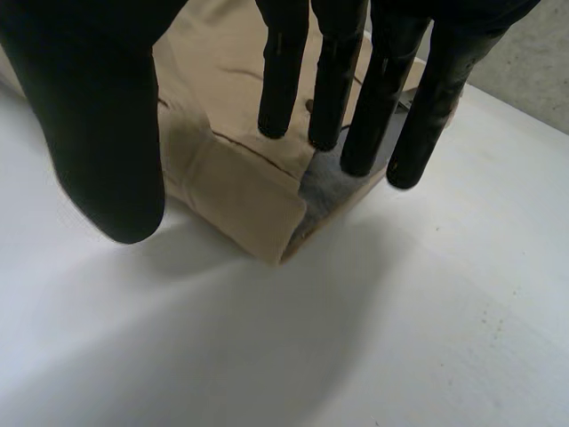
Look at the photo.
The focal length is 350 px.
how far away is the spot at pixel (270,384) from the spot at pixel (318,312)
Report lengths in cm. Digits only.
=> 3.6
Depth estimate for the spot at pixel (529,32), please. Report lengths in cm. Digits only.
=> 54.7
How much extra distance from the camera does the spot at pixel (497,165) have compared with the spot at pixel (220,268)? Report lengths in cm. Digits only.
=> 18.5
